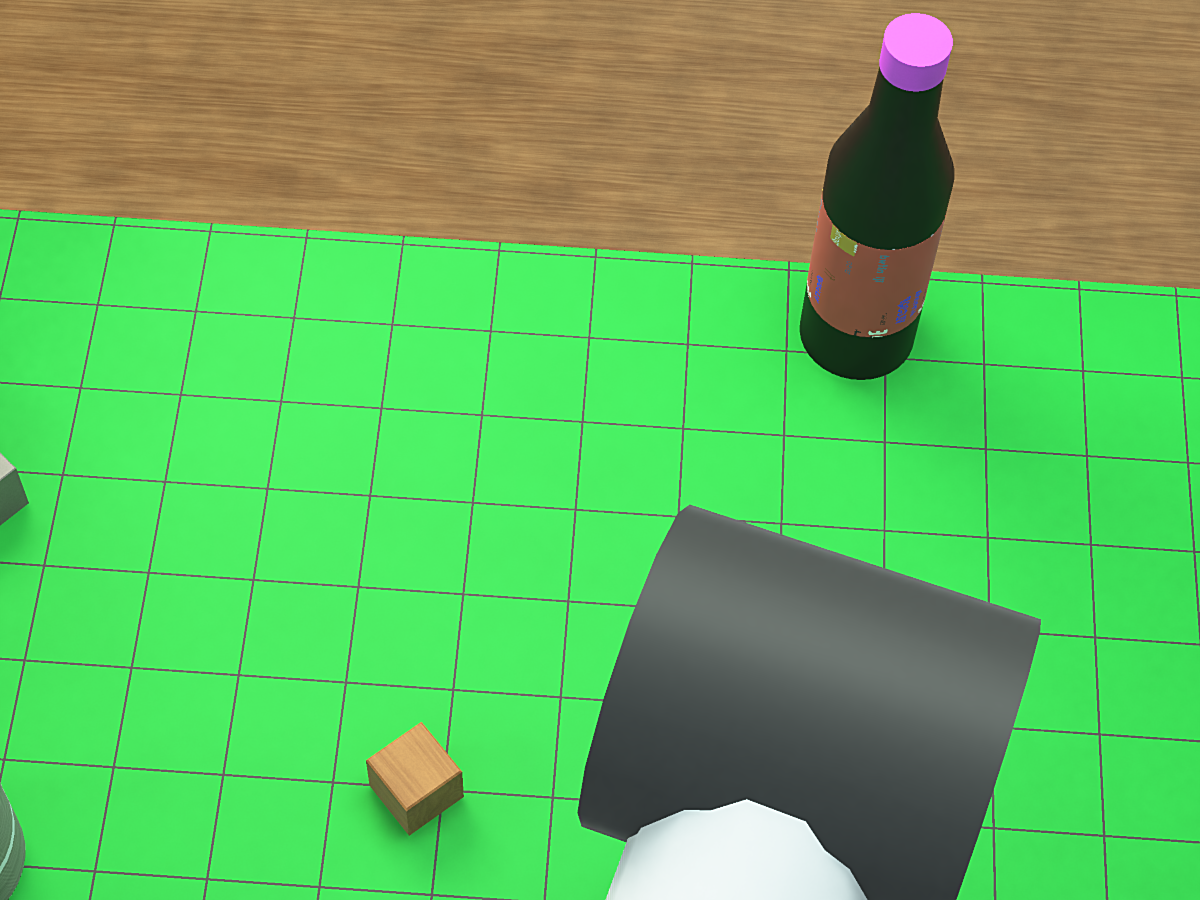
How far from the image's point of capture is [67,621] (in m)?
1.158

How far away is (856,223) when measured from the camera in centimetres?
113.1

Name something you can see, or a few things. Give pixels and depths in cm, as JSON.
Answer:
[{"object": "cube", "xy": [415, 778], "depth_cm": 108.7}]

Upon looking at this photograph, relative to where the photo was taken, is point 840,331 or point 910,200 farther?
point 840,331

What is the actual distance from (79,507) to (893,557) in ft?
1.318

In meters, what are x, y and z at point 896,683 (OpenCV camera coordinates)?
(0.080, 0.063, 0.651)

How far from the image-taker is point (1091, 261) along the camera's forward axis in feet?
7.955

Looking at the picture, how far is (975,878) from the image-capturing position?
1.103 m

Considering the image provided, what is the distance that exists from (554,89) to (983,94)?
450 mm

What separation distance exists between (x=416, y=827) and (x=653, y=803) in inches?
17.93

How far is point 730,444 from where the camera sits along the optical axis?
121.7 cm

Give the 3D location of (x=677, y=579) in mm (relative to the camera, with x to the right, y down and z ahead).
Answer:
(21, 36, 666)

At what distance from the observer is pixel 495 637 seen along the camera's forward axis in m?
1.159

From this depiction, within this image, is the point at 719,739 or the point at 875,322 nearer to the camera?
the point at 719,739

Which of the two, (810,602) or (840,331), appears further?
(840,331)

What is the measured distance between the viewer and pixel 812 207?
2.450 m

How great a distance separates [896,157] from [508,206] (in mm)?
1367

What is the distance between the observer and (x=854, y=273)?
1162 mm
